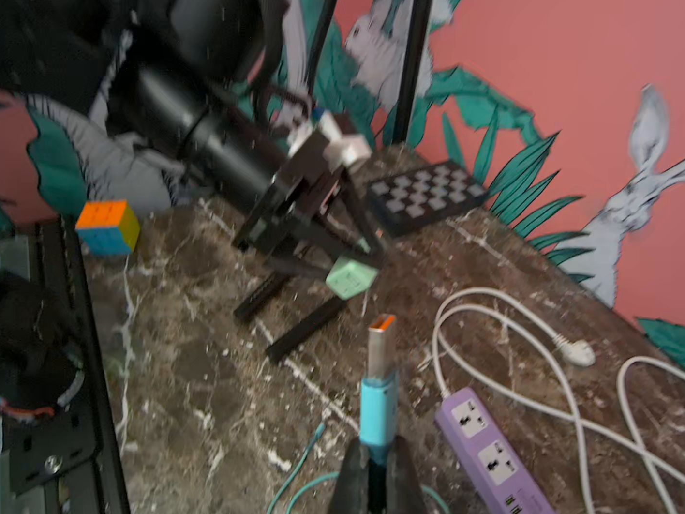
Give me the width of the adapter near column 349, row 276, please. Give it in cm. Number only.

3.2

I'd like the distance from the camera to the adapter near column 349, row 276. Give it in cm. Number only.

25.7

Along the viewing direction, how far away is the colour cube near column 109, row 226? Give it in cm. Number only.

47.7

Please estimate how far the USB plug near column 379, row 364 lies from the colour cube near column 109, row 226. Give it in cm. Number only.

55.8

